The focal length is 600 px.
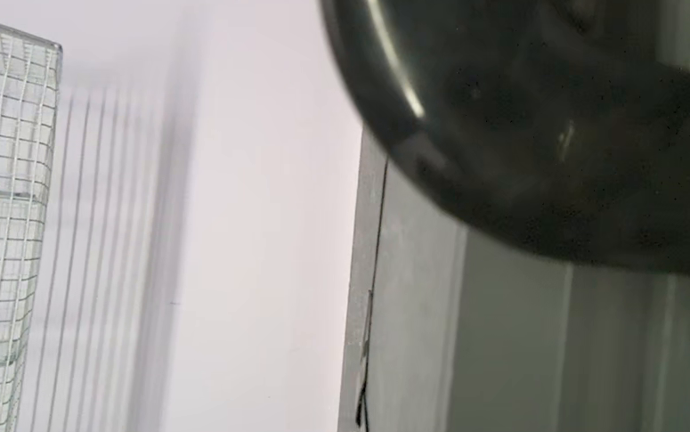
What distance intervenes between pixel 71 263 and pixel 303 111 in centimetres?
24.9

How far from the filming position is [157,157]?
2.191 feet

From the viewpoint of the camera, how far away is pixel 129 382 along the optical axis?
2.183ft

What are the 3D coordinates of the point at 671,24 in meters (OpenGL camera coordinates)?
(0.036, 0.020, -0.058)

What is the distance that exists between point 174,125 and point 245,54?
0.098m

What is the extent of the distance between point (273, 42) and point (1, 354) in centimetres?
35.5

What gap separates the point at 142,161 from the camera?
0.666m

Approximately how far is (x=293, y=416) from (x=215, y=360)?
0.098 m

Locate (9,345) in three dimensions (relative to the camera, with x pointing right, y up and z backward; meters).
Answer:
(-0.269, -0.098, -0.624)

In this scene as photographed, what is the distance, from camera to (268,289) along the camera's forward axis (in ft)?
2.261

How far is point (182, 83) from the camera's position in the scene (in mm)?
671

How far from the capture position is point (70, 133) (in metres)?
0.652

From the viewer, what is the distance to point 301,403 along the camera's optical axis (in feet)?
2.283

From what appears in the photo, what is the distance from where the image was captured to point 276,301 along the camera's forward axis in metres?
0.690

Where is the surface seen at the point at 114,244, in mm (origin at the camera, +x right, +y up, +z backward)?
(-206, -21, -662)

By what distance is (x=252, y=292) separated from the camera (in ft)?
2.252
